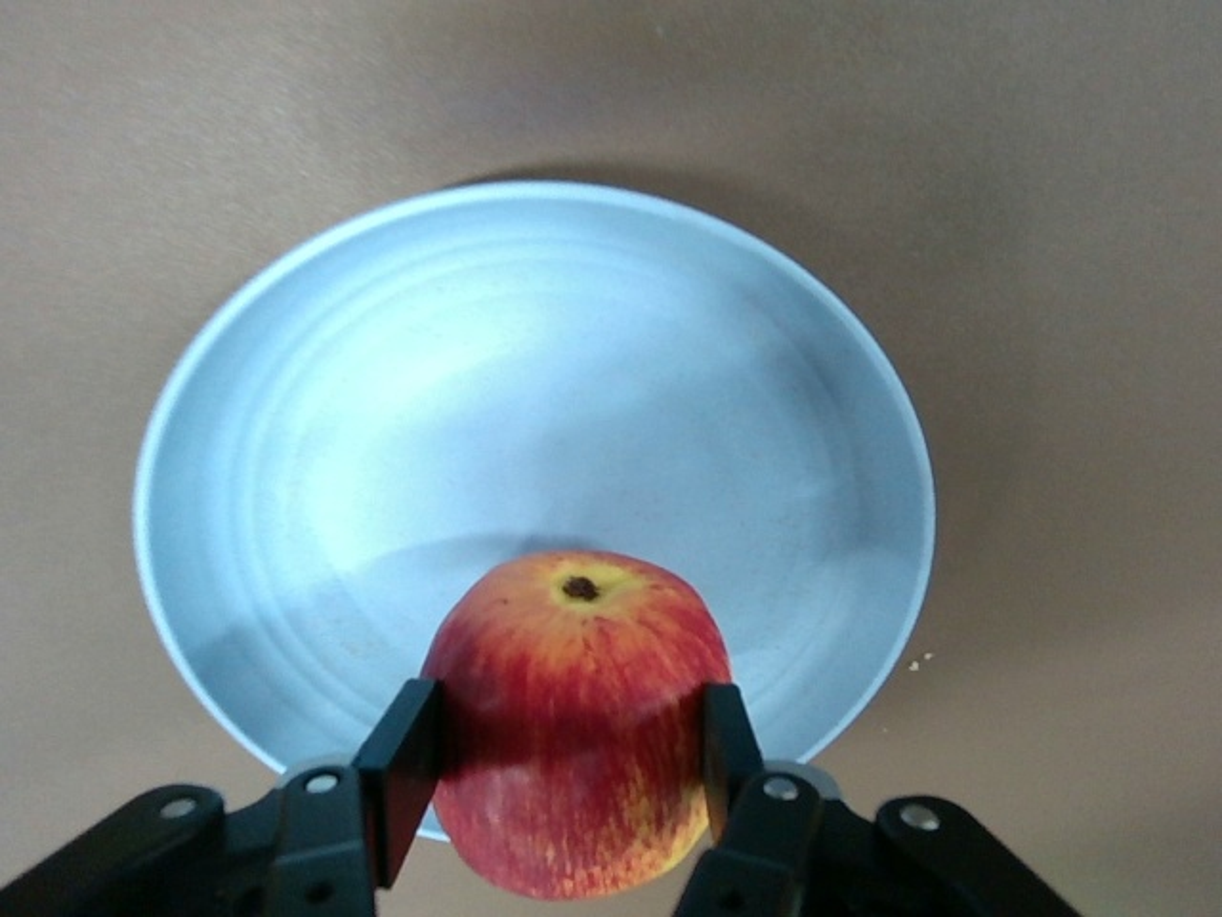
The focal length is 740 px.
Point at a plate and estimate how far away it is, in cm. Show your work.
Location: (485, 373)
Endpoints: (137, 480), (929, 465)
Apparent span = sqrt((929 - 137)^2 + (480 - 465)^2) = 792 px
Actual span ≈ 18.5 cm
Depth = focal length * actual span / apparent span = 740 * 18.5 / 792 = 17.3 cm
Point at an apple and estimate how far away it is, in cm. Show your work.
Location: (575, 658)
Endpoints: (443, 736), (700, 713)
Apparent span = sqrt((700 - 443)^2 + (736 - 713)^2) = 258 px
Actual span ≈ 5.1 cm
Depth = focal length * actual span / apparent span = 740 * 5.1 / 258 = 14.6 cm
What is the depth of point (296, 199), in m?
0.168
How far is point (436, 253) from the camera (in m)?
0.162
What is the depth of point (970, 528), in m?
0.220
